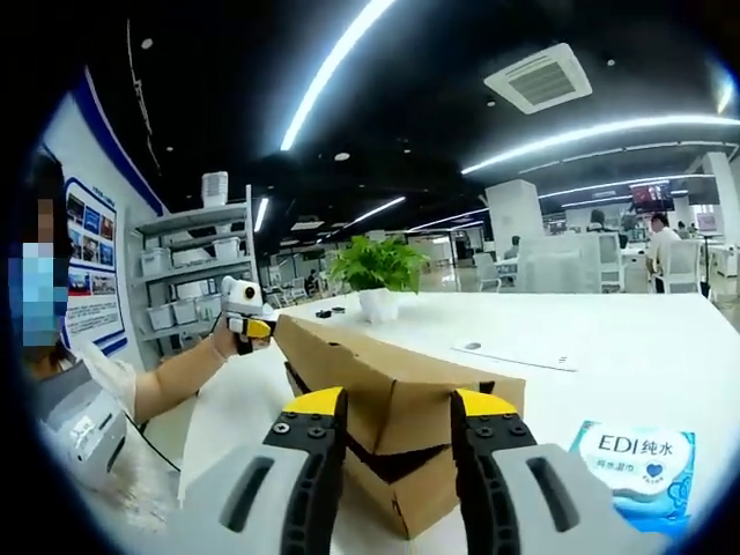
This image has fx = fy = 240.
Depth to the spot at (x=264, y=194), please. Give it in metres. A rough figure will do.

3.69 m.

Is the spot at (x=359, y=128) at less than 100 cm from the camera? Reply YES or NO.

NO.

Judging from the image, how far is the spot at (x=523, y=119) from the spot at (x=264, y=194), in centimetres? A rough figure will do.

422 cm.

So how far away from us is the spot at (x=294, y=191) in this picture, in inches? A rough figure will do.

154 in.

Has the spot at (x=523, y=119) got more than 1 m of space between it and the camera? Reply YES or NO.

YES.

